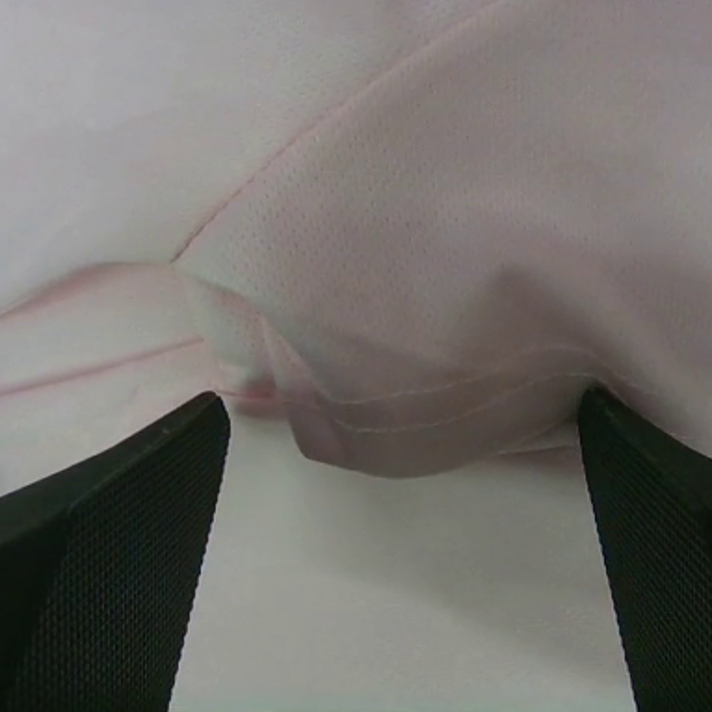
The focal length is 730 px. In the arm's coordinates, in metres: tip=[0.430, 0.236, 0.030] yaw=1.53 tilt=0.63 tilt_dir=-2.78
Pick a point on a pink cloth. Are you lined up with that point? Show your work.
Pink cloth: pixel (393, 157)
Going straight down, the gripper lands at: (400, 405)
Offset right in the image ~ -0.001 m
Offset up in the image ~ 0.049 m
Image right, in the arm's axes = (cos(yaw), sin(yaw)) = (cos(1.53), sin(1.53)) = (0.041, 0.999)
Image up, in the arm's axes = (-sin(yaw), cos(yaw)) = (-0.999, 0.041)
Move = offset right * image right + offset up * image up = -0.001 * (0.041, 0.999) + 0.049 * (-0.999, 0.041) = (-0.049, 0.001) m
Target = tip + move = (0.430, 0.236) + (-0.049, 0.001) = (0.381, 0.237) m
Length of the move = sqrt((-0.049)**2 + 0.001**2) = 0.049 m
Lined up (within 0.02 m)? 0.049 >= 0.02, so no
